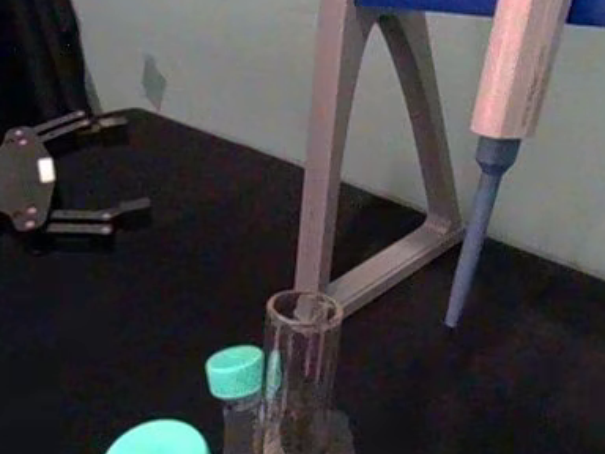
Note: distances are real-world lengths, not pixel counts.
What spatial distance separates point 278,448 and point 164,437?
73 millimetres

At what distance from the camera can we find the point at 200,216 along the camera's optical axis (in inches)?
22.59

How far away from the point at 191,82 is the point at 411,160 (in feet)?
1.100

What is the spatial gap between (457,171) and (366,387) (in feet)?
0.679

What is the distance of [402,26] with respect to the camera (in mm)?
376

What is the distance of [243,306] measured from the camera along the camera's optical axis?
0.449 m

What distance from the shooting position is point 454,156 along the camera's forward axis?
49.8 cm

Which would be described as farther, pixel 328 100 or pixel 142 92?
pixel 142 92

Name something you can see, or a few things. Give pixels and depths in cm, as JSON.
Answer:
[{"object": "tube", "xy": [296, 423], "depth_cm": 13.6}]

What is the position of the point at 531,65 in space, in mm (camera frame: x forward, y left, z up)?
(252, -90, 64)

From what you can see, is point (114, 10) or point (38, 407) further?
point (114, 10)

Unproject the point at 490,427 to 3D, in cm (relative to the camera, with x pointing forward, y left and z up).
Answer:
(34.1, -10.1, -10.9)

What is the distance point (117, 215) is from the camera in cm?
34.9

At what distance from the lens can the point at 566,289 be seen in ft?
1.429

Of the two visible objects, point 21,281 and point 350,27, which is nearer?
point 350,27

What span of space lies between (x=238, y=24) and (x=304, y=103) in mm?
113

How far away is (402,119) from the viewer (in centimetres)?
52.8

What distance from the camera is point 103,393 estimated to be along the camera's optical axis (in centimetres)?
38.0
